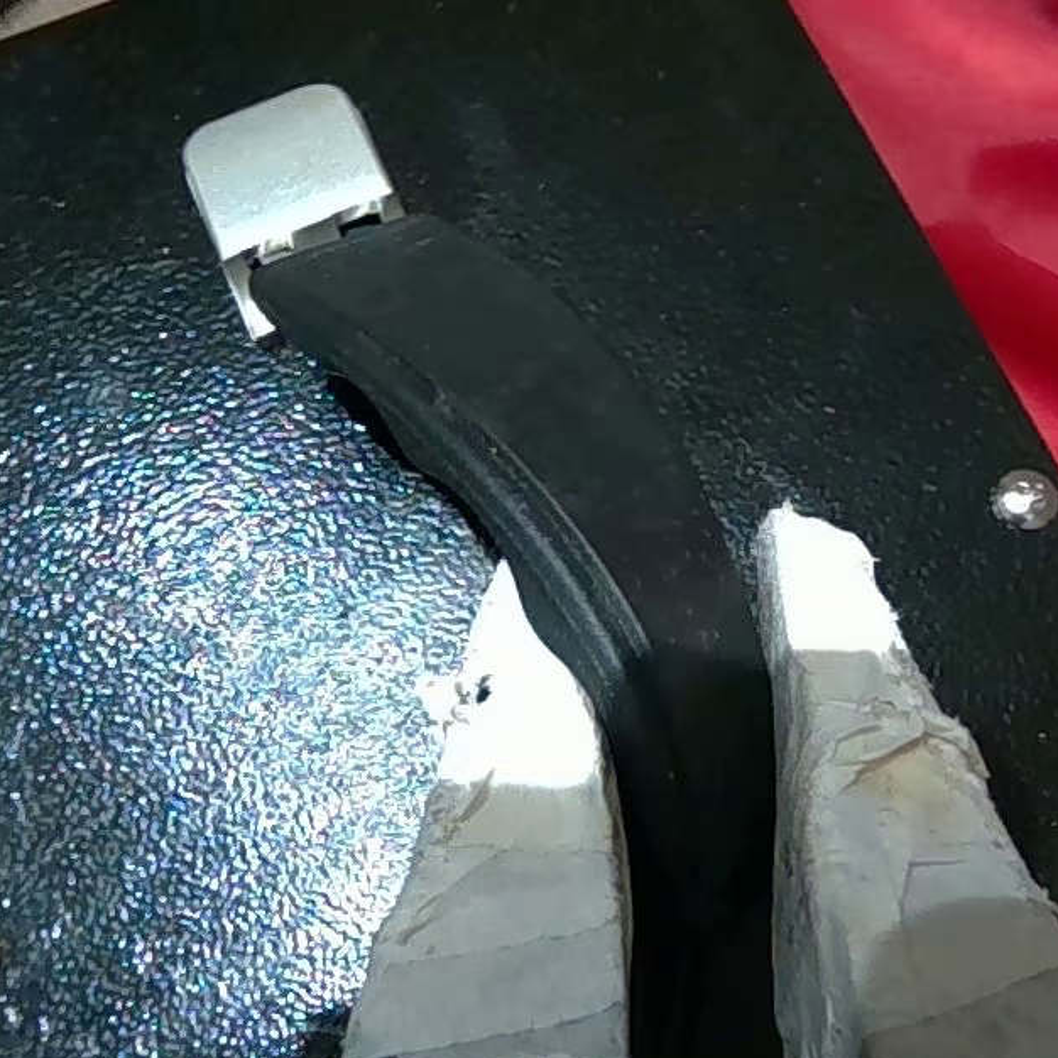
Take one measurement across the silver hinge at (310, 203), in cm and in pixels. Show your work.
True size ≈ 2.7 cm
Edges: (216, 241), (383, 174)
Size in the image = √((383 - 216)² + (241 - 174)²) = 180 px
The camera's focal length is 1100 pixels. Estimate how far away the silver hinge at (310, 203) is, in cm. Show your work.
Depth = focal length × true size / size in the image = 1100 × 2.7 / 180 = 16.5 cm
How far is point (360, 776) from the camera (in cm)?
14.7
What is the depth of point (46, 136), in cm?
17.1
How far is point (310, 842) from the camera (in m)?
0.144
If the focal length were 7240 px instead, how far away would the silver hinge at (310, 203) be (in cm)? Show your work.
Depth = focal length × true size / size in the image = 7240 × 2.7 / 180 = 108.6 cm
